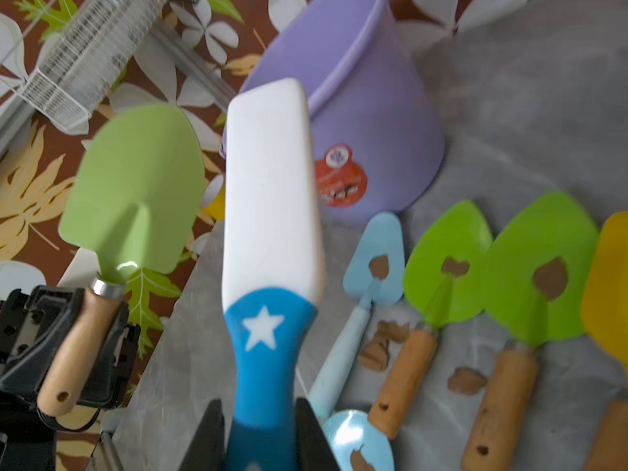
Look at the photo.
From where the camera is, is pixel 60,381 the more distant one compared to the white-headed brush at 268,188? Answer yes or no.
Yes.

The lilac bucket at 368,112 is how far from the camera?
29.1 centimeters.

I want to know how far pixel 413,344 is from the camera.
28.2 centimeters.

